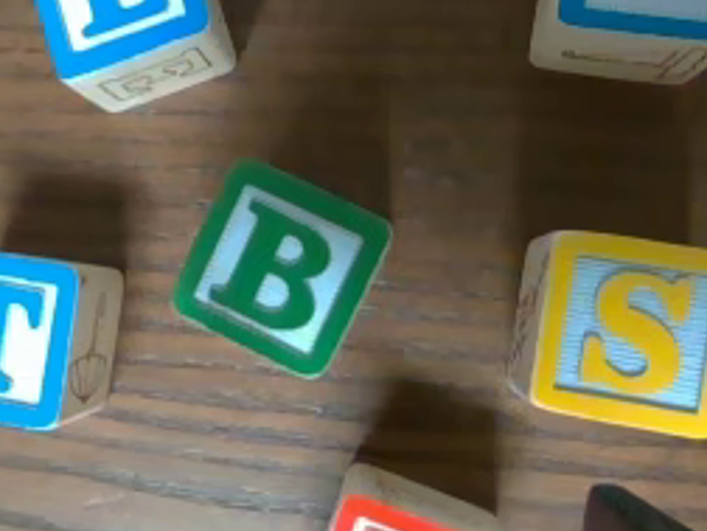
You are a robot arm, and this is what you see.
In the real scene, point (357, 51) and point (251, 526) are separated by 10.0 cm, point to point.
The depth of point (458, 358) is 18.6 cm.
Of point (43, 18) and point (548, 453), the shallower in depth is point (43, 18).
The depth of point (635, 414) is 15.5 cm.
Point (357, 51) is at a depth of 18.9 cm.
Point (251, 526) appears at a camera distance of 18.6 cm.
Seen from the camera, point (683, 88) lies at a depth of 18.6 cm.
